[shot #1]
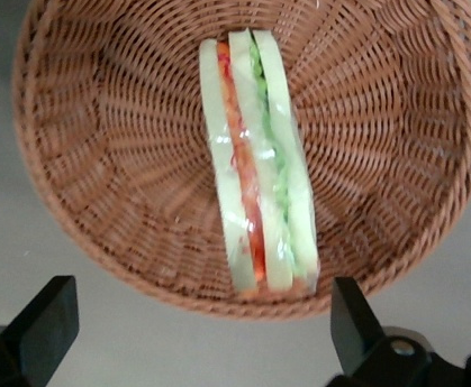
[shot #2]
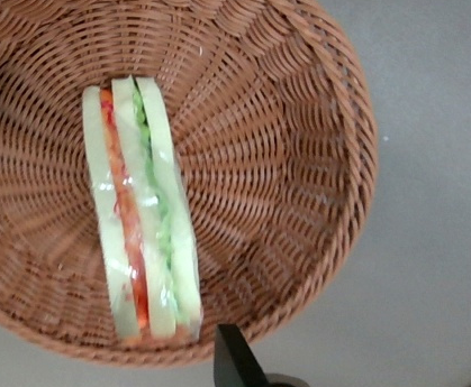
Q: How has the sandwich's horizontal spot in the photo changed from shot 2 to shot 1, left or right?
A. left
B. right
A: B. right
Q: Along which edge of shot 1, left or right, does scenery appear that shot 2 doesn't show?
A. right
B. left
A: B. left
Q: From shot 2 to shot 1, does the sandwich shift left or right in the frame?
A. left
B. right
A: B. right
